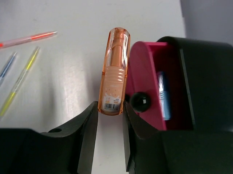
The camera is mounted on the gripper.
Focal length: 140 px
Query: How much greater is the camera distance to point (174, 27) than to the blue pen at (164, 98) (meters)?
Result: approx. 0.266 metres
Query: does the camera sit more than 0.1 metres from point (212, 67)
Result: yes
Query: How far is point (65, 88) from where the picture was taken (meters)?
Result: approx. 0.303 metres
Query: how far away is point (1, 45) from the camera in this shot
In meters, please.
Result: approx. 0.255 metres
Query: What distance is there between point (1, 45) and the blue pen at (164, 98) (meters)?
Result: approx. 0.304 metres
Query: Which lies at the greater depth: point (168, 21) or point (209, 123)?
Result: point (168, 21)
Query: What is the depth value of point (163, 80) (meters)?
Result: approx. 0.245 metres
